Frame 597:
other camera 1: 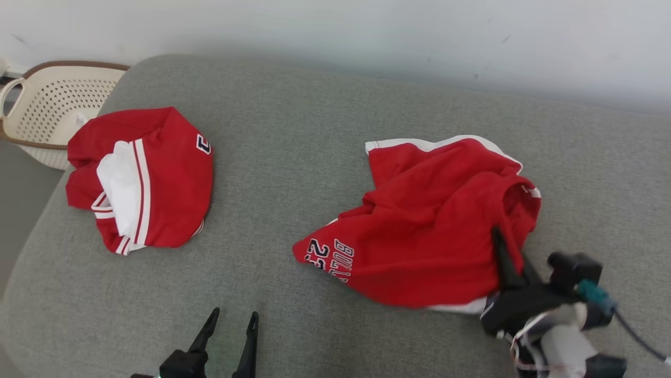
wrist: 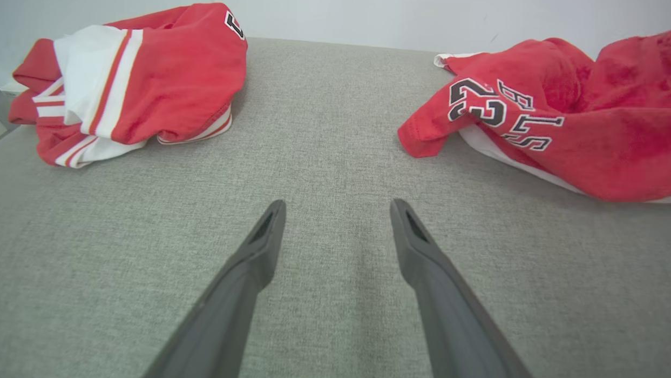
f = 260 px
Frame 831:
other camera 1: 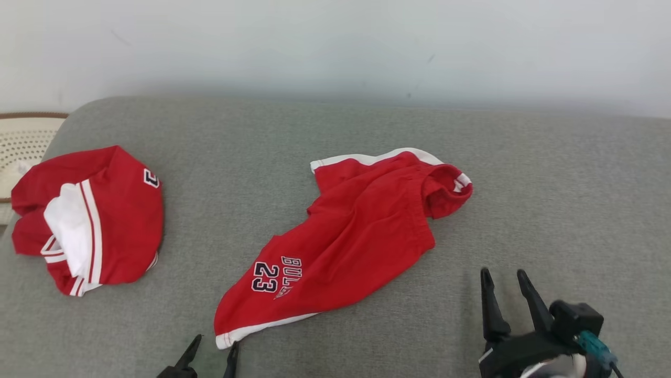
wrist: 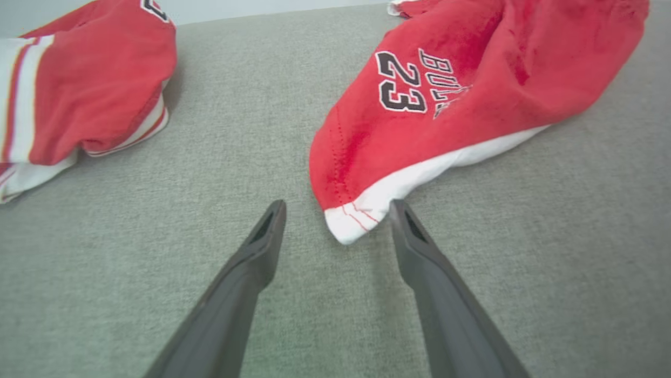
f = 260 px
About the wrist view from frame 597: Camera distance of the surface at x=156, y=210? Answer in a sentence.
It's 150 mm away.
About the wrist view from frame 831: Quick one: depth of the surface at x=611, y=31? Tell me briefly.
Estimated at 173 mm.
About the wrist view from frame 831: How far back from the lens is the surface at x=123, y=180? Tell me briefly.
Maybe 146 mm.
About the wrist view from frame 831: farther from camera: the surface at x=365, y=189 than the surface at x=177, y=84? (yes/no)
No.
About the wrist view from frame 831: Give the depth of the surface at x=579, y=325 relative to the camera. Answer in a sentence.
That's 102 mm.
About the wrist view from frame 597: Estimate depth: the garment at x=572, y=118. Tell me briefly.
141 mm or so.
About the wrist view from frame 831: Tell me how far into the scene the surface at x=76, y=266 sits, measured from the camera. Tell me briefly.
119 mm from the camera.
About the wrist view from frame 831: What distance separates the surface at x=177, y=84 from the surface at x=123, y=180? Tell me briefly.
~97 mm
